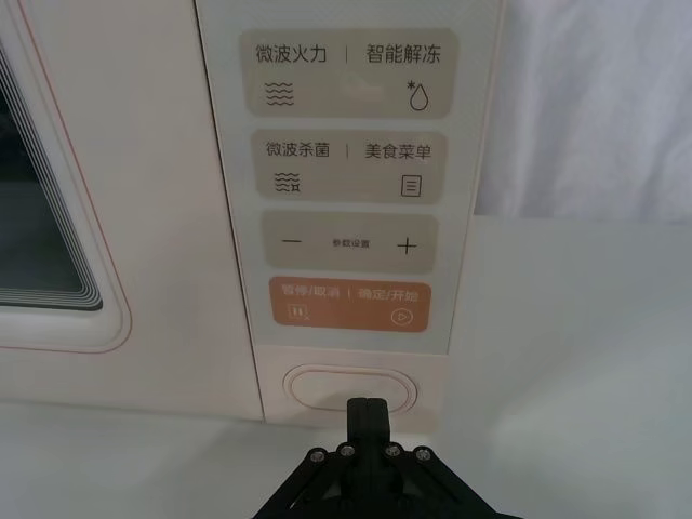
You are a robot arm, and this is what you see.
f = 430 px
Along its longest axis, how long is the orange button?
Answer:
about 0.059 m
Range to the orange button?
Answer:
about 0.158 m
